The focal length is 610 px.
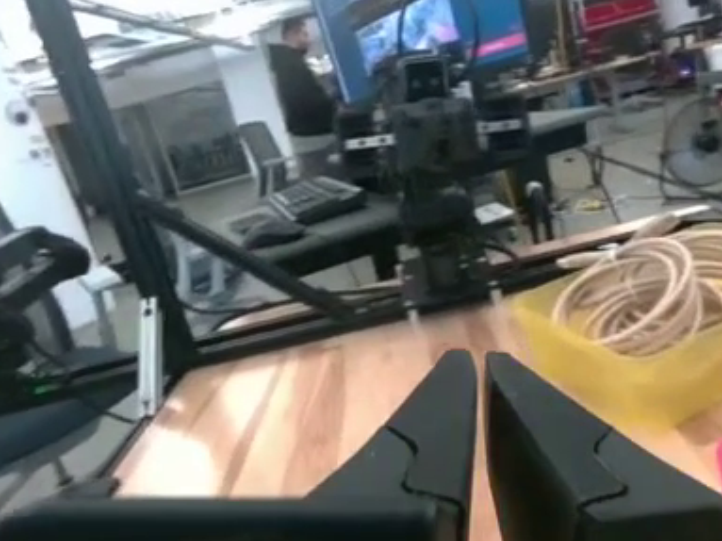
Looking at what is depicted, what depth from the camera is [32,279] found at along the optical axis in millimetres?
886

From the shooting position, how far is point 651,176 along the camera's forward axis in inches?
171.06

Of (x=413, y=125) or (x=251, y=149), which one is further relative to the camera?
(x=251, y=149)

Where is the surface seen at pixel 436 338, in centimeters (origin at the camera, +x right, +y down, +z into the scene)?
(8.9, 7.9, 70.7)

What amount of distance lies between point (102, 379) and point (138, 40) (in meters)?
4.371

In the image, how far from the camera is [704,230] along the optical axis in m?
0.575

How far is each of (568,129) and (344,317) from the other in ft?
2.224

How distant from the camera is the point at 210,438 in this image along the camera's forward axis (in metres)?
0.630

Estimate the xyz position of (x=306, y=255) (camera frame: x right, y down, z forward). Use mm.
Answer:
(-93, -26, 1097)

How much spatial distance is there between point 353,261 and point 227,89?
3.988 metres

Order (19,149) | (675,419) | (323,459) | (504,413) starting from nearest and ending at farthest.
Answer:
(504,413), (675,419), (323,459), (19,149)

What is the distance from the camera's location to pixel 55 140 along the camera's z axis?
3822 millimetres

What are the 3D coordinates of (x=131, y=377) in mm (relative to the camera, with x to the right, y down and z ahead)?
(-301, 142, 844)

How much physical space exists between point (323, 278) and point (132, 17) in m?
4.208

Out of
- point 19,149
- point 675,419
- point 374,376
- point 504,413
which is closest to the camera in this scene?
point 504,413

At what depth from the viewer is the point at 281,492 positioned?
502 millimetres

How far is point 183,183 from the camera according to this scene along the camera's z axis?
193.24 inches

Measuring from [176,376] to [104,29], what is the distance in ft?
14.737

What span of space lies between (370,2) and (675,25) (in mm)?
4303

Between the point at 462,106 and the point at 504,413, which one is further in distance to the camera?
the point at 462,106

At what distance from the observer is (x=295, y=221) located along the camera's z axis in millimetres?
1172

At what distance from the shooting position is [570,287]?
0.571m
